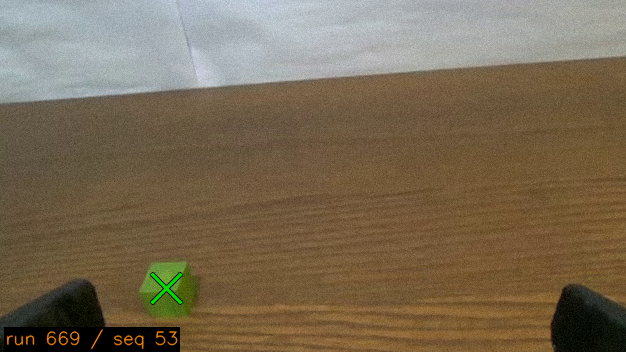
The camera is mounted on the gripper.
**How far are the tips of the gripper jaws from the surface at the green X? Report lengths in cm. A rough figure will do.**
24 centimetres

